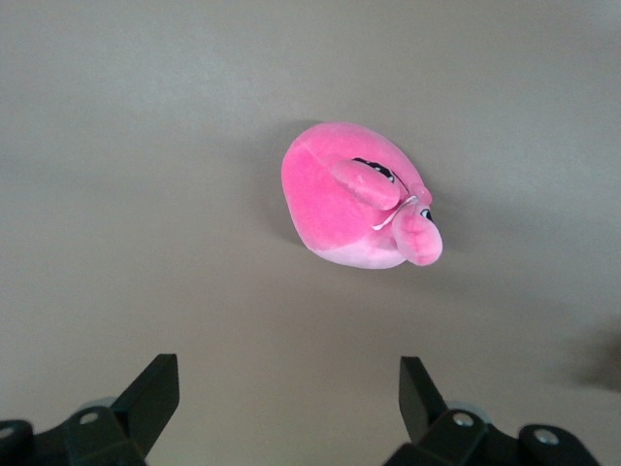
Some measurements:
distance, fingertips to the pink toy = 18.2 centimetres
